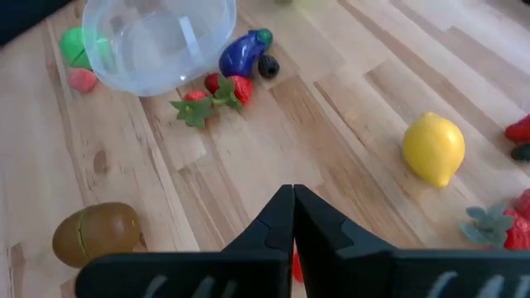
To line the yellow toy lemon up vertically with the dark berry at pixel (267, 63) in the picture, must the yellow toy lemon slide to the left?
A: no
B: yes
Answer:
B
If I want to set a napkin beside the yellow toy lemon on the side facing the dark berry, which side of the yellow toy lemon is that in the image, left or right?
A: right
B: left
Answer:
B
